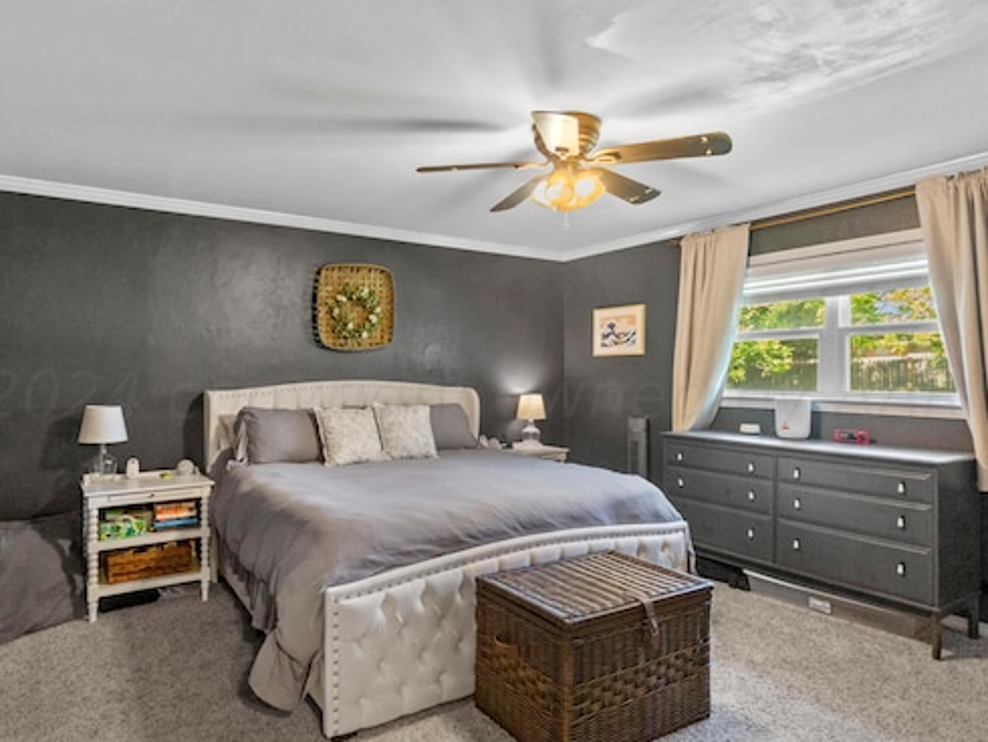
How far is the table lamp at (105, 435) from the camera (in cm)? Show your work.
Edge pixels: (102, 404), (102, 474)
Actual size ≈ 39.3 cm
Size in the image = 474 − 404 = 70 px
Focal length ≈ 640 px
Depth = focal length × actual size / size in the image = 640 × 39.3 / 70 = 359.3 cm
